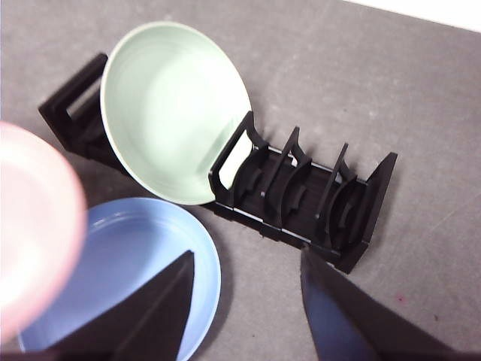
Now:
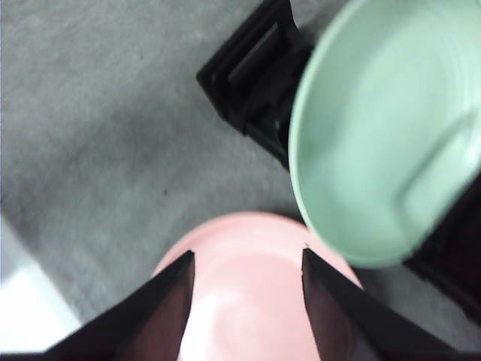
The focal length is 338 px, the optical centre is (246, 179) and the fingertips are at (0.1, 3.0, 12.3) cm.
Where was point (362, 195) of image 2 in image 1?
[171, 161]
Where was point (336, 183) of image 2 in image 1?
[149, 153]
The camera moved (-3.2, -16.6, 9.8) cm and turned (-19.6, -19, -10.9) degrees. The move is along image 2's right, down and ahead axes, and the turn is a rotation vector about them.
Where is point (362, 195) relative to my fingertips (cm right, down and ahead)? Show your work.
In image 1: (171, 161)
Lens distortion: small
Without the rotation = (171, 161) rotated by (19.6, 19, 10.9) degrees = (300, 35)
Parallax in y = 35 − 195 = -160 px
Pixels from centre = 35 − 179 = -144 px
Depth = (focal length × move down − pixels from centre × move ahead) ÷ parallax = (338 × (-16.6) − (-144) × 9.8) ÷ (-160) = (-5610.8 − (-1411.2)) ÷ (-160) = -4199.6 ÷ (-160) = 26.2 cm
Right of the camera = (x − centre x) × depth ÷ focal length = (362 − 246) × 26.2 ÷ 338 = 9.0 cm
Down from the camera = (y − centre y) × depth ÷ focal length = (195 − 179) × 26.2 ÷ 338 = 1.2 cm
Offset = (right, down, depth) − fingertips = (9.0, 1.2, 26.2) − (0.1, 3.0, 12.3) = (8.9, -1.8, 13.9) cm
Is that point where the fingertips would close? no
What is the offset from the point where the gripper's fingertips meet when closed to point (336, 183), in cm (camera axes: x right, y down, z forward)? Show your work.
In image 1: (149, 153)
Lens distortion: small
Without the rotation = (149, 153) rotated by (19.6, 19, 10.9) degrees = (279, 23)
Parallax in y = 23 − 183 = -160 px
Pixels from centre = 23 − 179 = -156 px
Depth = (focal length × move down − pixels from centre × move ahead) ÷ parallax = (338 × (-16.6) − (-156) × 9.8) ÷ (-160) = (-5610.8 − (-1528.8)) ÷ (-160) = -4082 ÷ (-160) = 25.5 cm
Right of the camera = (x − centre x) × depth ÷ focal length = (336 − 246) × 25.5 ÷ 338 = 6.8 cm
Down from the camera = (y − centre y) × depth ÷ focal length = (183 − 179) × 25.5 ÷ 338 = 0.3 cm
Offset = (right, down, depth) − fingertips = (6.8, 0.3, 25.5) − (0.1, 3.0, 12.3) = (6.7, -2.7, 13.2) cm
Is that point where the fingertips would close? no
